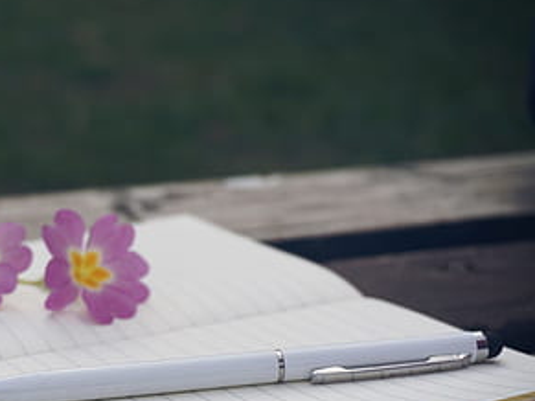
<question>So how far away from us is the spot at (298, 366) in this picture, in centimetres?</question>
<answer>around 36.0 cm</answer>
<question>How far is the pen barrel at (136, 378) from me, looking through this camera, in centimetres?</question>
<answer>around 35.3 cm</answer>
<question>Please report the distance between the lens and the white pen at (230, 370). Report lengths in centimetres.</question>
<answer>around 35.7 cm</answer>
<question>How much more remote from the camera is the spot at (429, 240) than the pen clip at (390, 368), in centimetres?</question>
<answer>around 17.0 cm</answer>
<question>How far into the scene is the spot at (109, 328), counting from the camera, in centimetres?</question>
<answer>around 40.1 cm</answer>
